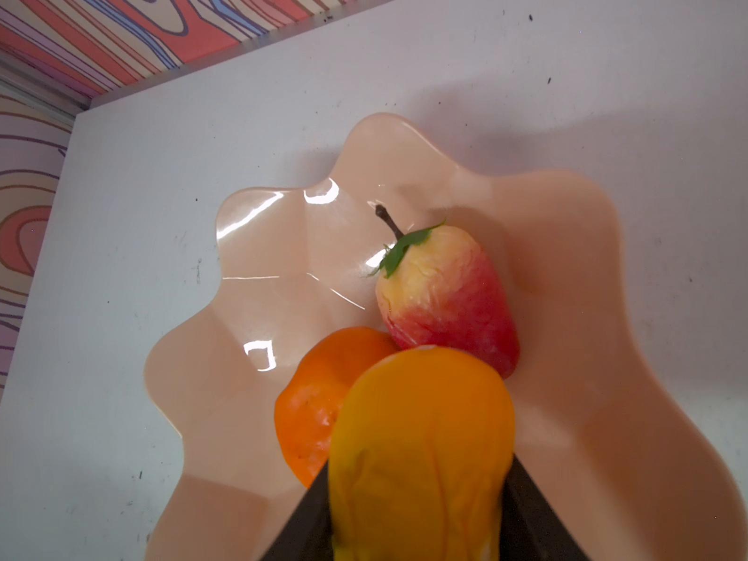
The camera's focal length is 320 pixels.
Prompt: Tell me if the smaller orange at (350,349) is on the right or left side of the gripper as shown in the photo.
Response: Left.

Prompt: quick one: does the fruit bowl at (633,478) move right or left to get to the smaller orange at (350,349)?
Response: Left.

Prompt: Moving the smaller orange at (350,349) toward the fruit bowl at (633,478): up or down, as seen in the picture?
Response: Down.

